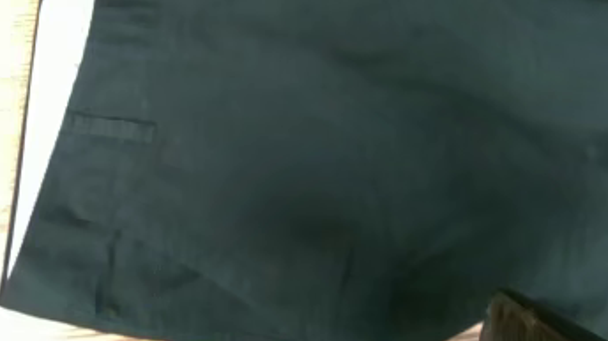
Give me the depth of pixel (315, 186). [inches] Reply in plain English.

Its depth is about 14.2 in.

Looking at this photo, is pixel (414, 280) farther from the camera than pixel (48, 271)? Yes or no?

Yes

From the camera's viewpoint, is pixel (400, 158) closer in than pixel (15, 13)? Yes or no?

No

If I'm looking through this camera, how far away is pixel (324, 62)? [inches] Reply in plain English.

Close to 13.7 in.

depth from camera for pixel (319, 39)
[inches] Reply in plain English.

Close to 13.6 in.

